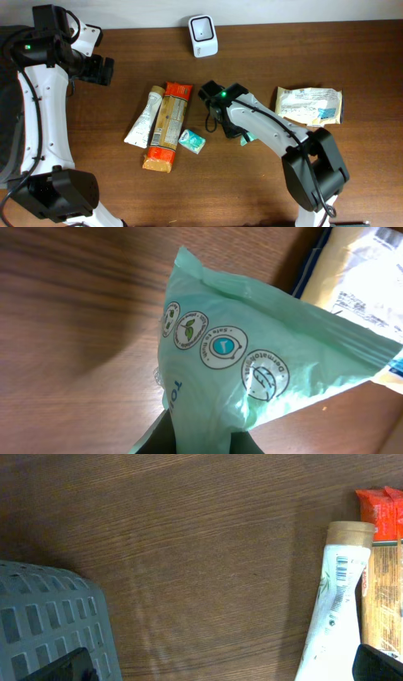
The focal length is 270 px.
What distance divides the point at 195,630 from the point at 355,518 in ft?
0.812

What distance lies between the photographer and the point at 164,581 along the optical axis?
1.184 feet

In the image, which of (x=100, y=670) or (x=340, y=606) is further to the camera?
(x=100, y=670)

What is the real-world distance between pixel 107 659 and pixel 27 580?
0.458ft

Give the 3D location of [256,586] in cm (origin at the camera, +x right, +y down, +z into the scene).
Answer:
(7.2, 2.4, 33.5)

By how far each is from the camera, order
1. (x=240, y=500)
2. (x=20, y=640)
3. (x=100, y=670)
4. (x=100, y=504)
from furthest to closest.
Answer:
(x=100, y=504), (x=240, y=500), (x=100, y=670), (x=20, y=640)

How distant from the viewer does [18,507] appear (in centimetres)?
40.7

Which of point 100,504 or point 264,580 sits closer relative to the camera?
point 264,580

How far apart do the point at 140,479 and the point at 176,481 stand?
0.051m

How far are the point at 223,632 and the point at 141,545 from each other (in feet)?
0.525

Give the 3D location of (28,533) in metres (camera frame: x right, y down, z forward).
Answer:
(-0.250, -0.048, 0.404)

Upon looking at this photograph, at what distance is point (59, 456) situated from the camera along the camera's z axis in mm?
394

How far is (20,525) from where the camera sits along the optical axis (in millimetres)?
406

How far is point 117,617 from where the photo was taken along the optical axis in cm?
37.5

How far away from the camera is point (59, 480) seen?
0.394m

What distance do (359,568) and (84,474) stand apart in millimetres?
378

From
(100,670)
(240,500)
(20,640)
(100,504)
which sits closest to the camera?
(20,640)

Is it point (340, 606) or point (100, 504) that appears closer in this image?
point (340, 606)

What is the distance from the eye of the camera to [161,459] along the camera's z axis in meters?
0.363

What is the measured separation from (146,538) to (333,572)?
24.1 centimetres

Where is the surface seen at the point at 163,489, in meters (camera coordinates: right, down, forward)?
(-0.051, -0.105, 0.362)

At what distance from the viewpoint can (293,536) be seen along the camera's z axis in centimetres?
32.6

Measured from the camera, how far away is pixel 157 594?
1.190 ft
